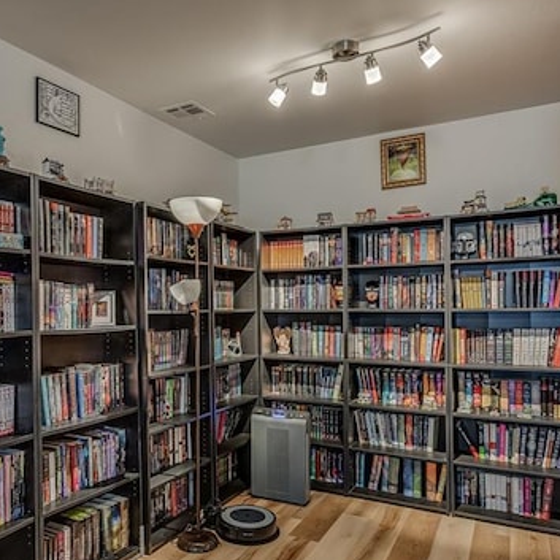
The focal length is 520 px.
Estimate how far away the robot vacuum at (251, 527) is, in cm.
293.4
